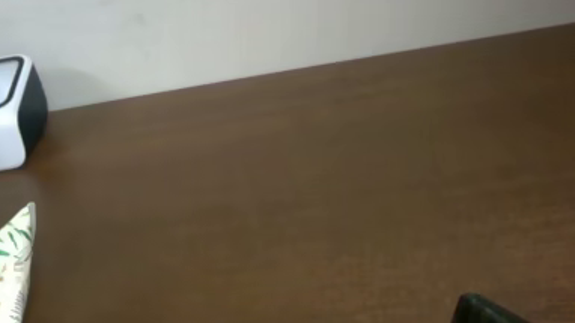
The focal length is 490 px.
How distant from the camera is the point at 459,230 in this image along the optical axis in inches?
14.11

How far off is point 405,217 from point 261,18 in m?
0.315

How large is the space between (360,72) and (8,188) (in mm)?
410

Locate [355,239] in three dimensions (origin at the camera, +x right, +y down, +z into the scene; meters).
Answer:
(0.046, 0.055, 0.358)

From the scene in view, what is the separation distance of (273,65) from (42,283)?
0.380 metres

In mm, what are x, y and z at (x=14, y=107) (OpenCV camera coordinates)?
(-281, -55, 466)

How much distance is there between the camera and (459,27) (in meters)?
0.622

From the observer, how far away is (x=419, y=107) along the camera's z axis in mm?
508

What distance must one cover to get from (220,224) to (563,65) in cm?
40.5

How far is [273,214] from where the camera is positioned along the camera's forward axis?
15.32 inches

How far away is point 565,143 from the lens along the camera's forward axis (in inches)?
17.08

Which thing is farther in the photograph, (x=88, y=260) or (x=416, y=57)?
(x=416, y=57)

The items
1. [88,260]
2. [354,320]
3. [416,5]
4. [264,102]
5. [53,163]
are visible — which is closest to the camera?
[354,320]

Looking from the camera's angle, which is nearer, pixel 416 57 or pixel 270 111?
pixel 270 111

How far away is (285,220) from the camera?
38.1 cm

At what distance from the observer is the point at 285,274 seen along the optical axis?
1.099 ft

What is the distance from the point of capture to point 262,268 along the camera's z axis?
0.342 metres

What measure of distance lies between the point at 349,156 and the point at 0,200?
1.089 ft

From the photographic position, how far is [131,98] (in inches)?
23.71

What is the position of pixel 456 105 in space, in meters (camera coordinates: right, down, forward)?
(0.162, -0.055, 0.503)

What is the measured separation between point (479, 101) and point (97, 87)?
1.436 feet

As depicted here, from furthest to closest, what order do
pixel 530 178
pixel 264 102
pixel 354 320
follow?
pixel 264 102
pixel 530 178
pixel 354 320
